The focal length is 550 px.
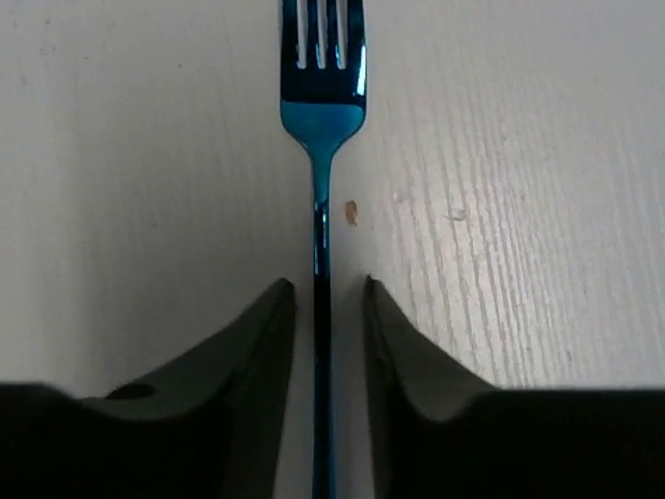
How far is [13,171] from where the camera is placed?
15.4 cm

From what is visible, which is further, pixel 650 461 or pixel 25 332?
pixel 25 332

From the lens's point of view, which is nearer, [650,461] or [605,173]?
[650,461]

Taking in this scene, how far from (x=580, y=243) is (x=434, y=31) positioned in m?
0.07

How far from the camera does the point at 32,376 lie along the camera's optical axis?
15.4cm

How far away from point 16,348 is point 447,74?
141 millimetres

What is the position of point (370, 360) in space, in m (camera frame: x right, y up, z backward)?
(0.008, -0.024, -0.121)

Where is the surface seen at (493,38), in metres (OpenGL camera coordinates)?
(0.045, 0.058, -0.148)

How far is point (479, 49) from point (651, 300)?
0.08m

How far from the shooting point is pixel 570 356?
0.15 m

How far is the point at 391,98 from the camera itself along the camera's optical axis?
0.15 metres

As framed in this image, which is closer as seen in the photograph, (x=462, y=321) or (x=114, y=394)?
(x=114, y=394)

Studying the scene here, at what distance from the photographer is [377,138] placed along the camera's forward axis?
0.490 feet

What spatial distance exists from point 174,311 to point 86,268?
0.03 meters

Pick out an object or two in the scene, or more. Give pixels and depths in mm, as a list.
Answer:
- iridescent blue fork (321, 96): 149 mm

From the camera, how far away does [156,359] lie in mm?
153

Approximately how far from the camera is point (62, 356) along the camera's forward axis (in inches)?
6.06

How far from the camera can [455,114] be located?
0.15m
